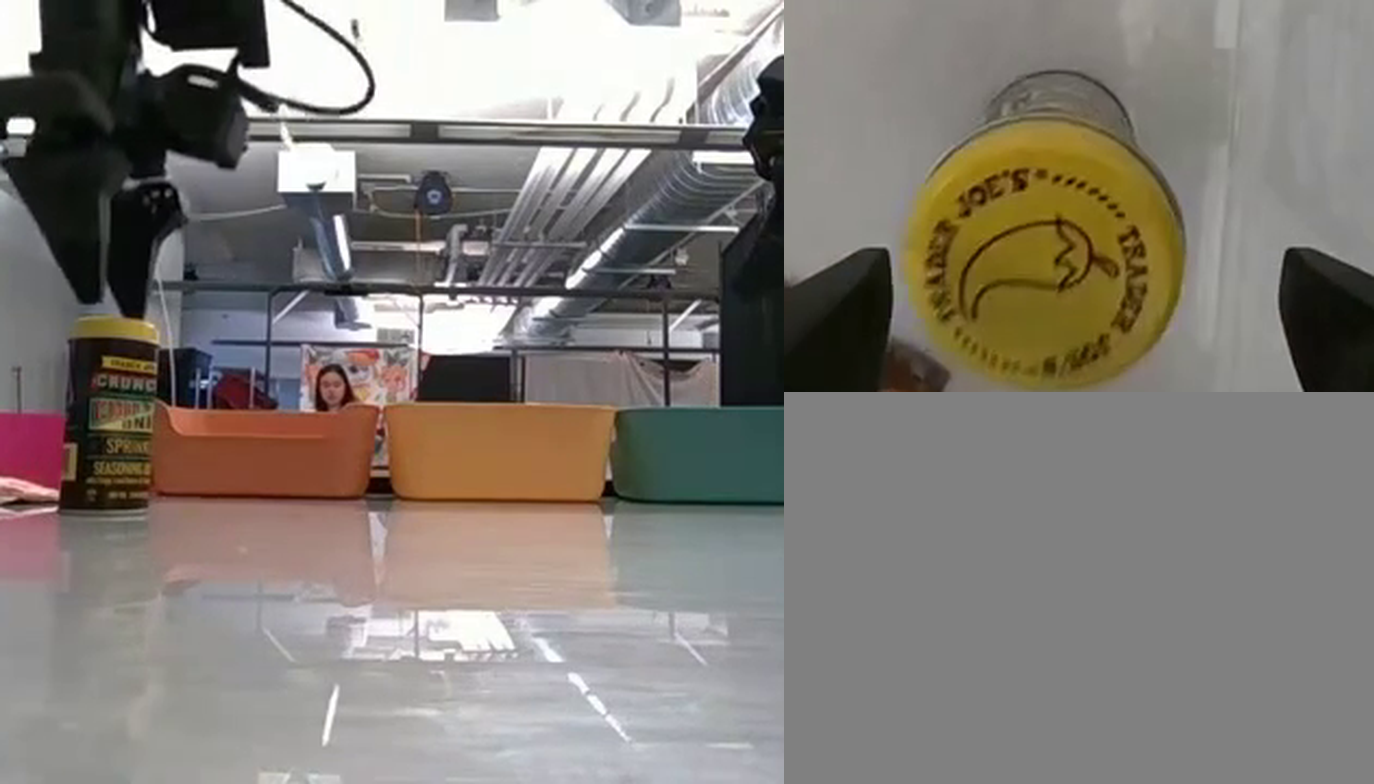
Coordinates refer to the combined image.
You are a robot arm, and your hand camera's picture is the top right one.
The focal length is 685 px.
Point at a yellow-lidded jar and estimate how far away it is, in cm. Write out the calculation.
Location: (1045, 253)
Edge pixels: (975, 129), (1113, 378)
Size in pixels = √((1113 − 975)² + (378 − 129)²) = 285 px
Physical size ≈ 4.9 cm
Distance = focal length × physical size ÷ size in pixels = 685 × 4.9 ÷ 285 = 11.8 cm
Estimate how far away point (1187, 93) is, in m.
0.211
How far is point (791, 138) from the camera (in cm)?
22.1
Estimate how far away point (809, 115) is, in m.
0.219
